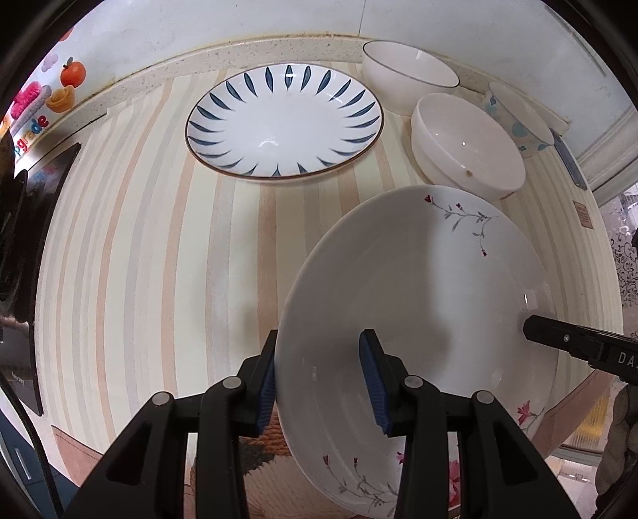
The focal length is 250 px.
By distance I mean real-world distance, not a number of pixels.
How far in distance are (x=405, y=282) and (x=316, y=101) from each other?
21.7 cm

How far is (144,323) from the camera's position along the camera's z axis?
6.15 inches

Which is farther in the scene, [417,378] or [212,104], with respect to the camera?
[212,104]

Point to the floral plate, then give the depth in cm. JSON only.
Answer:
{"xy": [419, 304], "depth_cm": 14.6}

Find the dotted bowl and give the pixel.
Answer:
(518, 120)

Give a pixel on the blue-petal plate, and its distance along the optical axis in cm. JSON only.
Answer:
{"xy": [285, 120], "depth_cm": 21.2}

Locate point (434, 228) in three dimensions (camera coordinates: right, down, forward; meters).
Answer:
(0.073, -0.028, 0.145)

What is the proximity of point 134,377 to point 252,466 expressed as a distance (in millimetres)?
120

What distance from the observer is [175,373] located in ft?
0.492

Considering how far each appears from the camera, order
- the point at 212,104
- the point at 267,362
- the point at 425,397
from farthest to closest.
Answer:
the point at 212,104 > the point at 267,362 > the point at 425,397

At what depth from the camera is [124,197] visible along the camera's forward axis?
181 mm

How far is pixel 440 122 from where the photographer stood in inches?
7.33

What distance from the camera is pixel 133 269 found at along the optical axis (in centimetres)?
16.6

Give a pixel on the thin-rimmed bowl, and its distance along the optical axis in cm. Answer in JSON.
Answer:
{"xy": [407, 72], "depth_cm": 17.9}

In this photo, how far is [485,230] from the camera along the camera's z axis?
14.4cm

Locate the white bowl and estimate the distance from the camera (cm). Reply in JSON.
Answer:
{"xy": [467, 144], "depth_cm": 19.0}

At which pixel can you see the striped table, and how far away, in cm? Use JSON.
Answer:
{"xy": [140, 260], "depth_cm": 16.8}

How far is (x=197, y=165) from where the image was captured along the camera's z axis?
194 millimetres

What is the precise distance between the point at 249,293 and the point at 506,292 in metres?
0.193

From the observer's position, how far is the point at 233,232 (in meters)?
0.180

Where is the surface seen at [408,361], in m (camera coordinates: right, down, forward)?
(0.055, 0.056, 0.139)

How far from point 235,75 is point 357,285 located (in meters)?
0.264

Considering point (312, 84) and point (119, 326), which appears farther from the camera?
point (312, 84)
